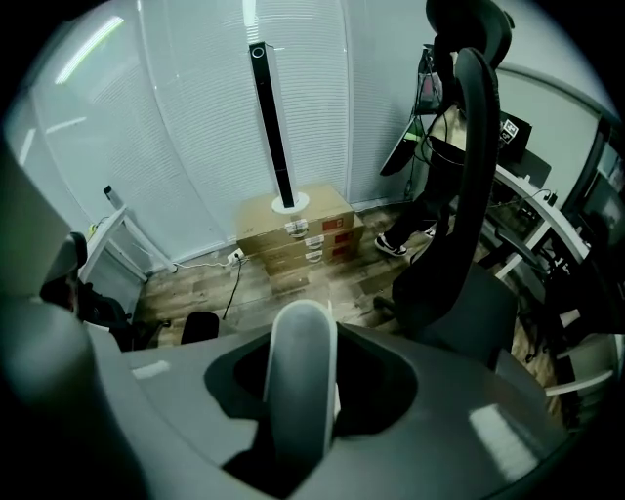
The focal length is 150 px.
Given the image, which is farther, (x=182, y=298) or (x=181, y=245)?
(x=181, y=245)

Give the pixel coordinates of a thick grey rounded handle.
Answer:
[301, 372]

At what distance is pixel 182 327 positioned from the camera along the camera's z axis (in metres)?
0.81

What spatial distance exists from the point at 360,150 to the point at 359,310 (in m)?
1.17

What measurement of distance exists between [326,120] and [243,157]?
60.4cm

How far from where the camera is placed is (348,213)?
0.82 meters

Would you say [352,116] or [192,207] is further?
[192,207]

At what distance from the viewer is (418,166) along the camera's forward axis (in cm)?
122.6

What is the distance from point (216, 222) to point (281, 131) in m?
0.90

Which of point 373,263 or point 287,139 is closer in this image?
point 287,139

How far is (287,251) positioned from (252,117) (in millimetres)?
860

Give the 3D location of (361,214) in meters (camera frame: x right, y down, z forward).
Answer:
(0.492, -0.363, 1.400)

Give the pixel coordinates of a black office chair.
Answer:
(459, 265)

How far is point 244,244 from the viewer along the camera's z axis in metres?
0.78

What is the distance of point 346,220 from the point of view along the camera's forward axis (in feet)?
2.80

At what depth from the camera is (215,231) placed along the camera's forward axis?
1152 mm

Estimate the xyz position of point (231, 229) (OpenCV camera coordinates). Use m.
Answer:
(-0.698, -0.184, 1.192)

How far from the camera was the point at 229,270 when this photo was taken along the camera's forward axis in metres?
1.10

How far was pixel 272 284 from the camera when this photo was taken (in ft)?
3.27
